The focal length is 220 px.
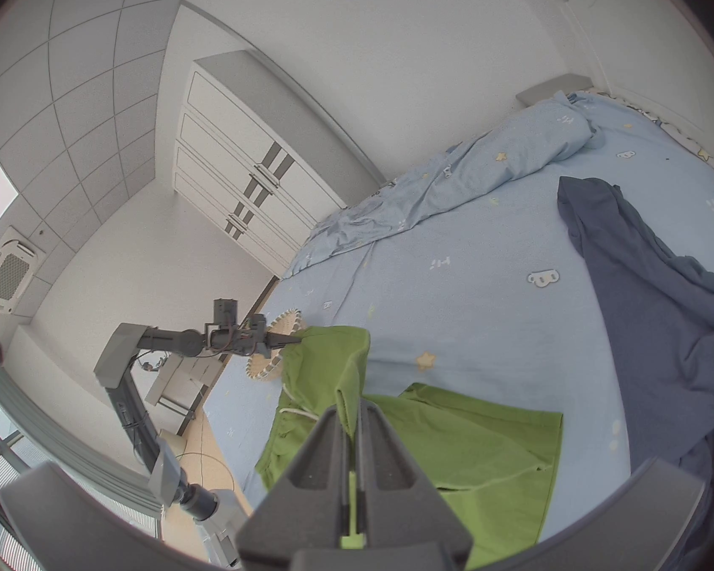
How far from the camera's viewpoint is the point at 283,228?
1.856 meters

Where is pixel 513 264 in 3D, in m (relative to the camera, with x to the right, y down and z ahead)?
(0.284, -0.040, 0.348)

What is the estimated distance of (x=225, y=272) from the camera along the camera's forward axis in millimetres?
3192

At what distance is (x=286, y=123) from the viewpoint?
1.217m

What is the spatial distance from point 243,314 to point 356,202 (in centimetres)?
276.9

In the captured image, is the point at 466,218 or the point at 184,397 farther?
the point at 184,397

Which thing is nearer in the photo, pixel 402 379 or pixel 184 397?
pixel 402 379

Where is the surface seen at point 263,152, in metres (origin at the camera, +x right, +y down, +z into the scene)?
(-0.631, -0.914, 1.290)

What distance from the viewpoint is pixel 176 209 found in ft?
9.119

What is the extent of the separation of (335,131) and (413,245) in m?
1.426

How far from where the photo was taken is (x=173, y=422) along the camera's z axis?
87.57 inches

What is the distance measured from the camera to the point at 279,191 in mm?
1524

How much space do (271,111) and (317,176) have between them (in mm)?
559

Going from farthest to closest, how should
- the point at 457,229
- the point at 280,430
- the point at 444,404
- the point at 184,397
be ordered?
the point at 184,397, the point at 457,229, the point at 280,430, the point at 444,404

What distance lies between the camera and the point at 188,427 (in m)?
2.287

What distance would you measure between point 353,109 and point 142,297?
3.496 meters

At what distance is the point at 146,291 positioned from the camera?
234.2 cm

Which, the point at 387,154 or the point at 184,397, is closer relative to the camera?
the point at 387,154

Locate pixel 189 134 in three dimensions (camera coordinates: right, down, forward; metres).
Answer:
(-1.332, -1.242, 1.268)

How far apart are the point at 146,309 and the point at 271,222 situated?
96.13 inches

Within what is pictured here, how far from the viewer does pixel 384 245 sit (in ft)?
2.434

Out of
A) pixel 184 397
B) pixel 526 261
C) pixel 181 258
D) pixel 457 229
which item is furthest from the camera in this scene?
pixel 181 258

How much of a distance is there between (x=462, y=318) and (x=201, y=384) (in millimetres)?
3668
